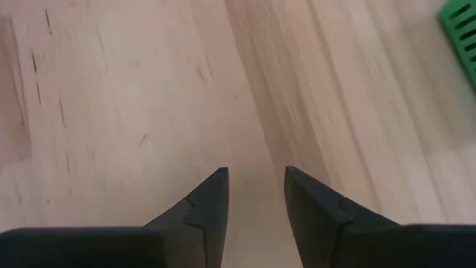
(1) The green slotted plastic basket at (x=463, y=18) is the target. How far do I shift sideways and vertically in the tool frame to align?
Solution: right 4.6 inches and up 2.7 inches
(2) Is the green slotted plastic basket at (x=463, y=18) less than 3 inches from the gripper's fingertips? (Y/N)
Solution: N
